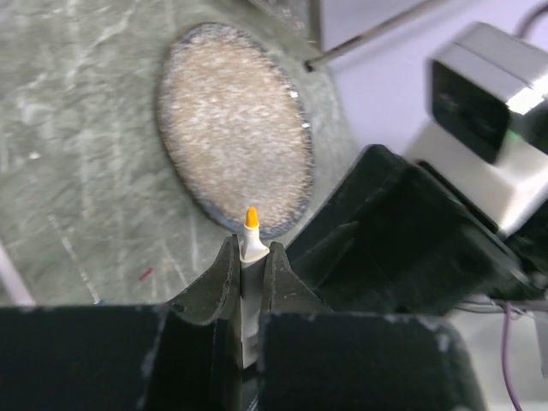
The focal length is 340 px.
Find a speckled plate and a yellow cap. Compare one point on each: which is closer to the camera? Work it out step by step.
Speckled plate: at (235, 126), depth ≈ 41.8 cm
Yellow cap: at (252, 222), depth ≈ 12.8 cm
Comparison: 12.8 < 41.8
Answer: yellow cap
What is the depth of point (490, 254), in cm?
12.6
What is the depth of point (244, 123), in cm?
43.4
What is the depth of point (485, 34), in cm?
12.3
